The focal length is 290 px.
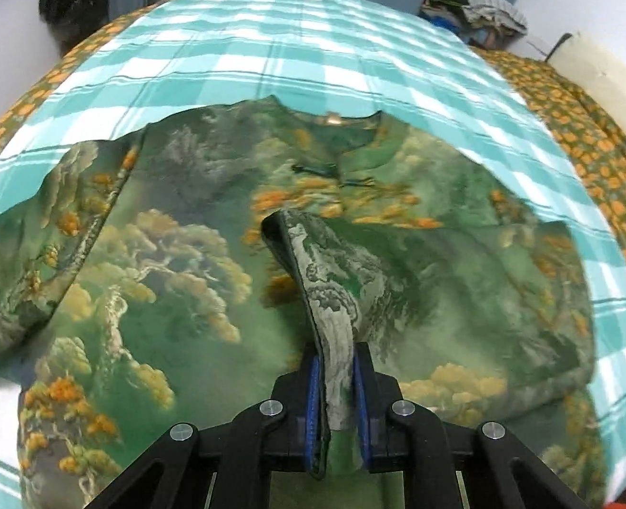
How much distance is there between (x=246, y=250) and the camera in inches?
8.00

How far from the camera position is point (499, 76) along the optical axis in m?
0.811

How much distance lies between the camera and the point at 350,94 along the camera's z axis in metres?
0.396

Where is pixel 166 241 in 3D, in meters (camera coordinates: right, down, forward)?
(-0.104, -0.010, 0.189)

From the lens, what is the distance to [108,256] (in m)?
0.172

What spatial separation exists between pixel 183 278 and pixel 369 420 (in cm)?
15.5

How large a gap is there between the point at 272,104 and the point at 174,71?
235 millimetres

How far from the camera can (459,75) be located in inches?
25.62

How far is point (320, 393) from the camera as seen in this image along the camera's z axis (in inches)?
3.26

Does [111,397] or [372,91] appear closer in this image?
[111,397]

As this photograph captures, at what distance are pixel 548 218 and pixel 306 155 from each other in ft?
1.374

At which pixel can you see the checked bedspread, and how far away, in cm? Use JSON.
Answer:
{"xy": [288, 55], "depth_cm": 43.9}

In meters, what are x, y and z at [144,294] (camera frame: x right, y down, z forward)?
(-0.111, 0.024, 0.168)

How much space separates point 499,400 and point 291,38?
0.675m

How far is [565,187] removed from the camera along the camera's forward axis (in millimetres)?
474

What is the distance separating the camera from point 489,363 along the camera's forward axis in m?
0.155

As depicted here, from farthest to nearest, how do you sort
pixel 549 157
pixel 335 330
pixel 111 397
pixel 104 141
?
pixel 549 157
pixel 104 141
pixel 111 397
pixel 335 330

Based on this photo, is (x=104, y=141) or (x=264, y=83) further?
(x=264, y=83)
